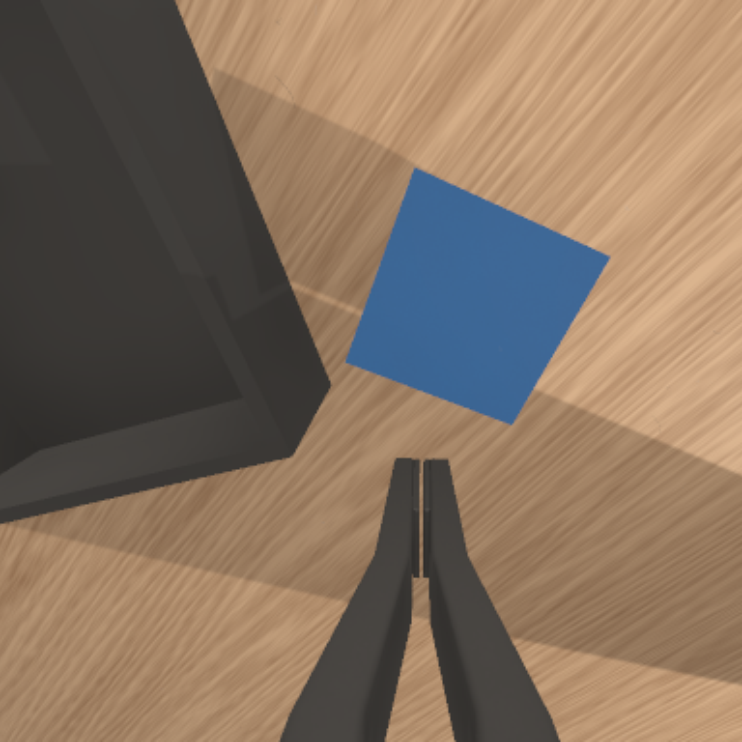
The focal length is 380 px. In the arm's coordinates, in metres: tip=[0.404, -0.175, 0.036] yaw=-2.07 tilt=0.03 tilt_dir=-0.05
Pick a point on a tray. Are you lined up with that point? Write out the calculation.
Tray: at (85, 273)
Where the gripper would land: (423, 413)
Gap right in the picture ≈ -0.108 m
Gap up in the picture ≈ 0.052 m
Picture right, in the arm's axes = (cos(yaw), sin(yaw)) = (cos(-2.07), sin(-2.07)) = (-0.479, -0.878)
Picture up, in the arm's axes = (-sin(yaw), cos(yaw)) = (0.878, -0.479)
Move = gap right × picture right + gap up × picture up = -0.108 × (-0.479, -0.878) + 0.052 × (0.878, -0.479) = (0.097, 0.070) m
Target = tip + move = (0.404, -0.175) + (0.097, 0.070) = (0.501, -0.105) m
Length of the move = √(0.097² + 0.070²) = 0.120 m
Lined up (within 0.02 m)? 0.120 ≥ 0.02, so no
